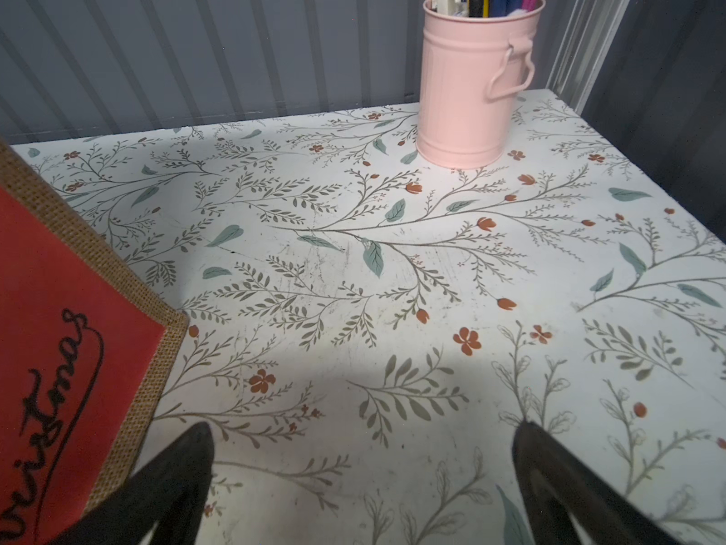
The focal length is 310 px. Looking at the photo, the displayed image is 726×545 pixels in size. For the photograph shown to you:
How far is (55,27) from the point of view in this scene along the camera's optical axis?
1.074 ft

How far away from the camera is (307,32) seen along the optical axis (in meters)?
0.338

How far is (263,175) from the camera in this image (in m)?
0.319

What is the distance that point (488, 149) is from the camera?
0.289m

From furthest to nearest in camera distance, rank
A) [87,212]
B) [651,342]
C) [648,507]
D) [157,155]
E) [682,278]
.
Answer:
[157,155], [87,212], [682,278], [651,342], [648,507]

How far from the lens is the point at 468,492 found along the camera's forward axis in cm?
14.5

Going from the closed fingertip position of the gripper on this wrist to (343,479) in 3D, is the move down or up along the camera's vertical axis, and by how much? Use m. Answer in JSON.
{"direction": "down", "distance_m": 0.046}

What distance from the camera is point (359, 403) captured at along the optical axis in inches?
6.83

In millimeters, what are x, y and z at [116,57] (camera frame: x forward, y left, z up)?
(349, 281, 228)

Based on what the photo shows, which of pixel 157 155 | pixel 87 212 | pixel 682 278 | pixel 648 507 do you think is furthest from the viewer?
pixel 157 155

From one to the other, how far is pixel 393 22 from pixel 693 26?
274 millimetres

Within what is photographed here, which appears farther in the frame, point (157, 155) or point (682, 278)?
point (157, 155)

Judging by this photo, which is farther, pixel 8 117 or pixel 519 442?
pixel 8 117

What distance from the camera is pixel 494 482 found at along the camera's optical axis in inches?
5.79

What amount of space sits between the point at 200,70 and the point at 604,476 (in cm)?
48.8

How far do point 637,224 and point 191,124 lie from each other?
19.72 inches

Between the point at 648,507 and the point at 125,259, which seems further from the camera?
the point at 125,259

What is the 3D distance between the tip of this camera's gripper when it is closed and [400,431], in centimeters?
7.6

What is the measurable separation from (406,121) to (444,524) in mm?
370

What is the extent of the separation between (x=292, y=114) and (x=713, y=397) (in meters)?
0.449

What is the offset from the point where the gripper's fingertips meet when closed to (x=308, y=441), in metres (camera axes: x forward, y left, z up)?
(0.067, 0.031, -0.034)

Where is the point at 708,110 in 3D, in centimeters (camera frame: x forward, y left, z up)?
(25.5, -29.6, 13.0)

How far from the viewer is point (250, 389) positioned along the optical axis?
0.598 ft

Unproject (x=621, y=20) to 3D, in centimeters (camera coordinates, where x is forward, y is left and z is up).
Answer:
(32.5, -28.4, 25.7)

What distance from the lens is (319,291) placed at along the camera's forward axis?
0.732 ft

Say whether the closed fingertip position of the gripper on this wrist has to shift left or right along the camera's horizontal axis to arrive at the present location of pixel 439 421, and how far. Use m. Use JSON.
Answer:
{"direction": "right", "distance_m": 0.039}

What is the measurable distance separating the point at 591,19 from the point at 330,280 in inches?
15.69
